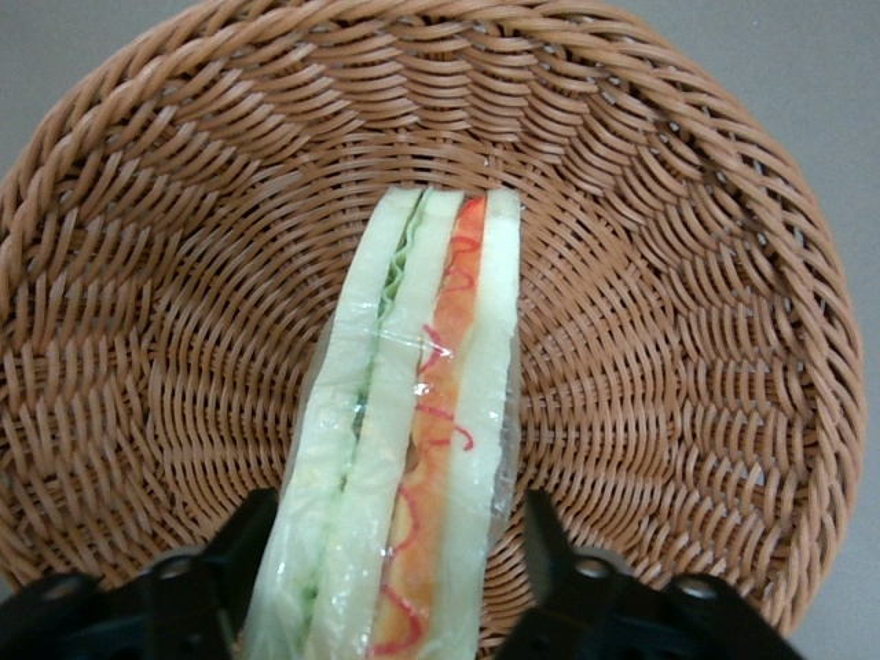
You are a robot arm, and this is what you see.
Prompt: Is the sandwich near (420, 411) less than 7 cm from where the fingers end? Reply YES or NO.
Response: YES

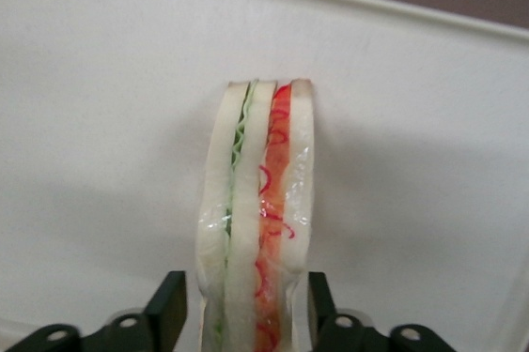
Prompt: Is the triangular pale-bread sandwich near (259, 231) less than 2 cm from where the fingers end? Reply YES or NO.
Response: NO

